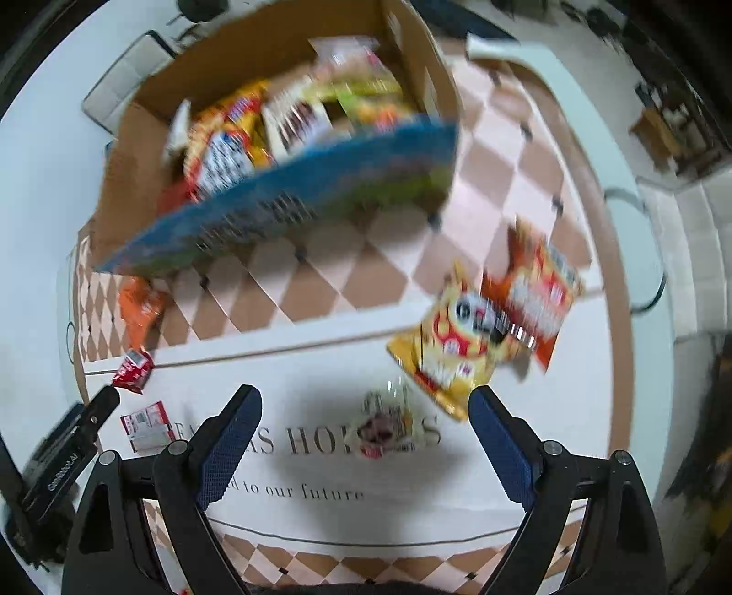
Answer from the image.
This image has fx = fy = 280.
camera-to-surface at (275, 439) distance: 10.1 inches.
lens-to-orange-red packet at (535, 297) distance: 6.9 inches.
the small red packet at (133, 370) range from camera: 11.2 inches.
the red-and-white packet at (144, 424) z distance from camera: 12.0 inches.
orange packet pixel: (137, 306)
